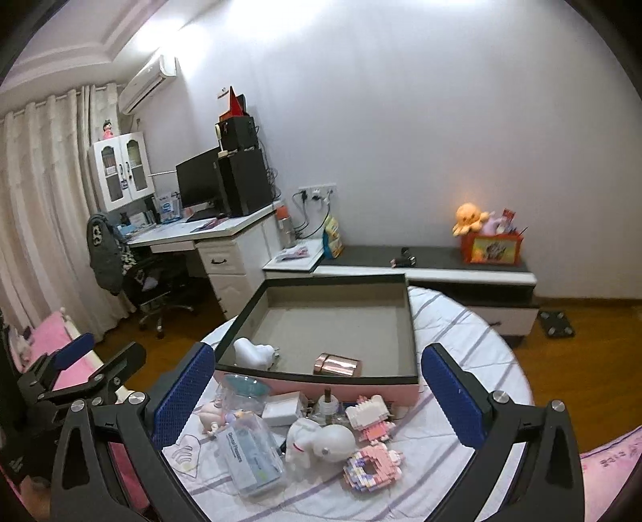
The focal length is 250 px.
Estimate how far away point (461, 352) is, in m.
0.306
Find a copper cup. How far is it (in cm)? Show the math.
Location: (337, 364)
Opposite edges: (314, 363), (361, 366)
Span in the image = sqrt((361 - 314)**2 + (366 - 363)**2) = 47 px
Real span ~ 5.8 cm
Depth = focal length * real span / span in the image = 250 * 5.8 / 47 = 30.9 cm
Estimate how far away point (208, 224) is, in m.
1.371
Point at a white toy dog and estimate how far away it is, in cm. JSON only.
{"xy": [317, 440], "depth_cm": 20.3}
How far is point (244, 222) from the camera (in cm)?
122.3
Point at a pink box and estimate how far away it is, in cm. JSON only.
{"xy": [317, 388], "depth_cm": 27.1}
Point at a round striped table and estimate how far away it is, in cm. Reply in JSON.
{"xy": [474, 345], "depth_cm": 30.9}
